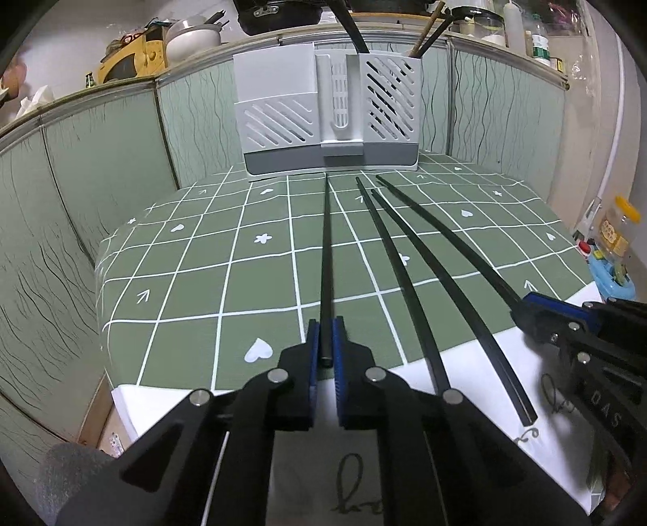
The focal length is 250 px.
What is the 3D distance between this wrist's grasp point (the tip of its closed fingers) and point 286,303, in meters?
0.03

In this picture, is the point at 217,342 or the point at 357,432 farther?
the point at 217,342

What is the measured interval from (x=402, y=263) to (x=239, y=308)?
0.11m

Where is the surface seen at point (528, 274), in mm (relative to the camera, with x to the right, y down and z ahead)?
(161, 5, 146)

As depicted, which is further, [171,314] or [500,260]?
[500,260]

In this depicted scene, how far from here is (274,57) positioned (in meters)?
0.22

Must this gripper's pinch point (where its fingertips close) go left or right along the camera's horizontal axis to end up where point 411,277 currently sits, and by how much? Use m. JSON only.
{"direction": "right", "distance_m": 0.057}

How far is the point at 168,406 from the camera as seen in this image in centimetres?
9.3

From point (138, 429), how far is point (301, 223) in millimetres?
193

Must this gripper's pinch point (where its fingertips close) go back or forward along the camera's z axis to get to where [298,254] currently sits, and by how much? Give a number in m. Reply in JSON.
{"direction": "forward", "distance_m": 0.048}

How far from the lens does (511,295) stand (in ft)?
0.44

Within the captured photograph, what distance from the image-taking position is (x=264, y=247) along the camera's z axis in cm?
18.7

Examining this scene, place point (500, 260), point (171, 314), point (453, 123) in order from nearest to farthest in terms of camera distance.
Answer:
point (171, 314) → point (500, 260) → point (453, 123)

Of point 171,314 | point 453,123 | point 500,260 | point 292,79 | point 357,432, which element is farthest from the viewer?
point 453,123

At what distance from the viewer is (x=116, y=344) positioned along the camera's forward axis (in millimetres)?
119

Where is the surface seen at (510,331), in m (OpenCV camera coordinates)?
(0.110, 0.038, 0.113)

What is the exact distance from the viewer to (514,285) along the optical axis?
0.462 feet

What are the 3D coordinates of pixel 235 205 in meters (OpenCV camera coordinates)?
(-0.097, -0.069, 0.257)

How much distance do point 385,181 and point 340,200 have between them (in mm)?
74

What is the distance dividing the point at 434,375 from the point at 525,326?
0.07 m

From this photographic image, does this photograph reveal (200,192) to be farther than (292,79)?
Yes

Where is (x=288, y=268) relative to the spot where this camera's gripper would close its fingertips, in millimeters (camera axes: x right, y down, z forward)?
(-23, -34, 37)

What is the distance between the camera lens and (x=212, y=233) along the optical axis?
212 millimetres

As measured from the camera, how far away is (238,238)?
20.1 centimetres

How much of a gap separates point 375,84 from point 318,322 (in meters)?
0.28

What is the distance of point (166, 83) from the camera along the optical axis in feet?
1.67

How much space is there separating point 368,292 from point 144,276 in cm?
17.9
